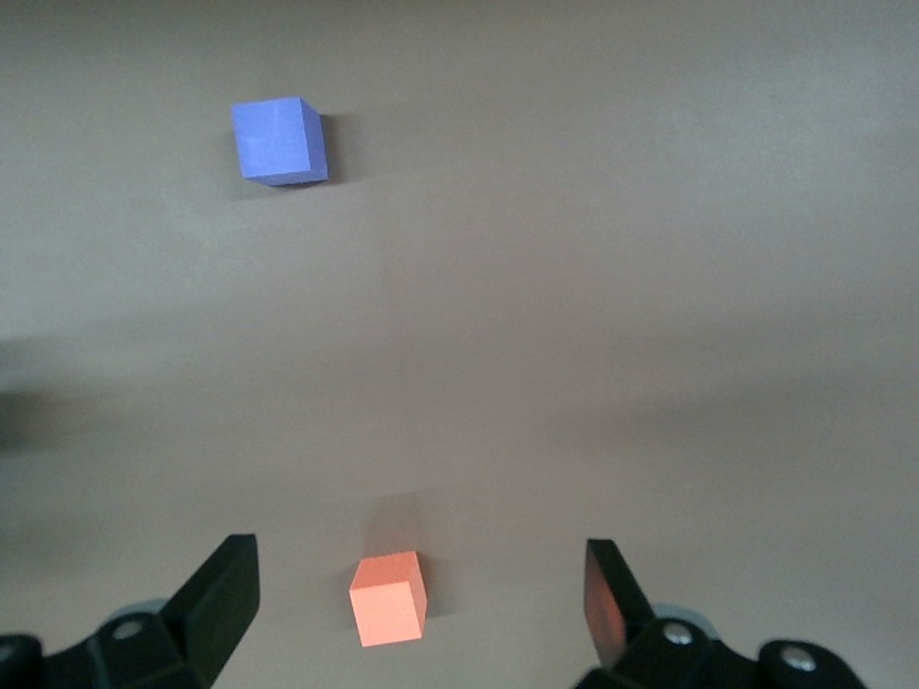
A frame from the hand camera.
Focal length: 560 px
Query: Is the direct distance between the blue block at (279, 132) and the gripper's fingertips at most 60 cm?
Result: yep
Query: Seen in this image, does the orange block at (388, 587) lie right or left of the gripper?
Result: left
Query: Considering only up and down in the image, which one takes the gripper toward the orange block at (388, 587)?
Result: down
